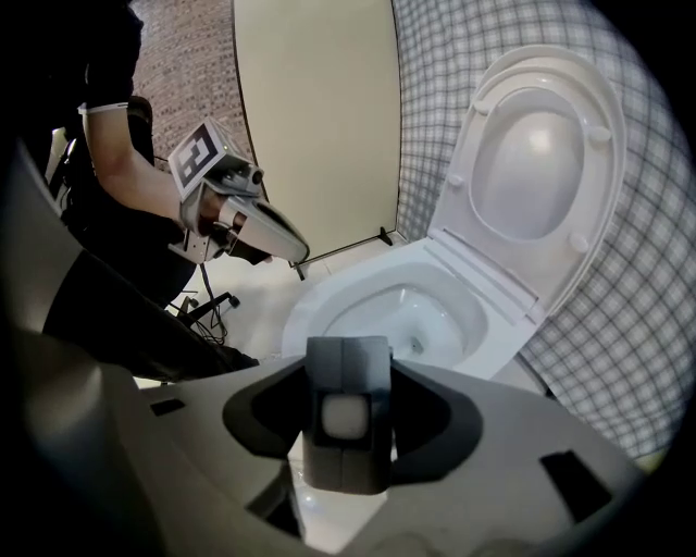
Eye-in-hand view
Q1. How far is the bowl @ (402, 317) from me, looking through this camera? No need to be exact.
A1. The bowl @ (402, 317) sits about 49 centimetres away.

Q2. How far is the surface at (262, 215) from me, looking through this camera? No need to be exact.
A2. The surface at (262, 215) sits about 16 centimetres away.

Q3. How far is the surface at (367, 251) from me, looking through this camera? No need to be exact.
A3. The surface at (367, 251) sits about 118 centimetres away.

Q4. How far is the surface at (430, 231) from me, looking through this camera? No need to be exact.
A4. The surface at (430, 231) sits about 45 centimetres away.

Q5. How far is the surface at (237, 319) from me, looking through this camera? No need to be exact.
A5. The surface at (237, 319) sits about 82 centimetres away.

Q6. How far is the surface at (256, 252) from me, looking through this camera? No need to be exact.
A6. The surface at (256, 252) sits about 21 centimetres away.

